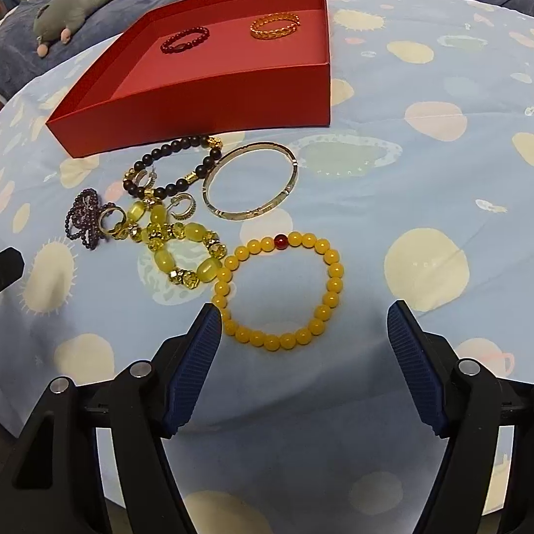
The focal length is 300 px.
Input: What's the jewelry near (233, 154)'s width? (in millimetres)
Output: 63 mm or so.
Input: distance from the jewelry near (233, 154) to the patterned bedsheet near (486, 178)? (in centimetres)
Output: About 16.8 cm, straight-line.
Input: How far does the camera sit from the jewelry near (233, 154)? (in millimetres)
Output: 195 mm or so.
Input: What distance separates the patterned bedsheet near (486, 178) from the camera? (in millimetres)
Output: Roughly 168 mm.
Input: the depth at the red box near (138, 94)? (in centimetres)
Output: About 16.6 cm from the camera.
